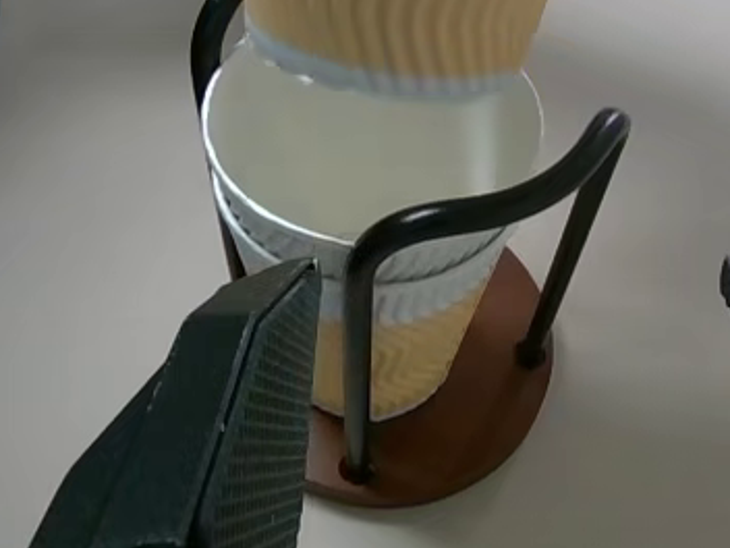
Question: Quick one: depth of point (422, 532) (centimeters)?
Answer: roughly 23.7 centimeters

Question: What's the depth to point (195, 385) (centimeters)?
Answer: roughly 7.3 centimeters

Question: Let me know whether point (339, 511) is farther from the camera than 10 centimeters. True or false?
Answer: true

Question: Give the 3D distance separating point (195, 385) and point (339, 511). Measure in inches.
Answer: roughly 6.9 inches

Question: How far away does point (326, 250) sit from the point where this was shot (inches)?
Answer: roughly 6.0 inches

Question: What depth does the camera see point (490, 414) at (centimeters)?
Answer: roughly 24.7 centimeters

